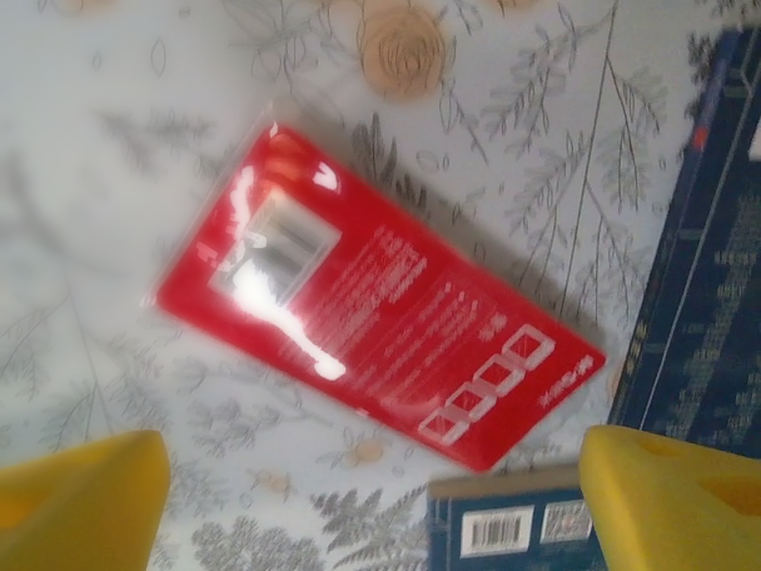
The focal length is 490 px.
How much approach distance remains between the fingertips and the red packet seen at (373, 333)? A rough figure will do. around 8 cm
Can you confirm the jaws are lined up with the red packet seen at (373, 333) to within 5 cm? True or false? true
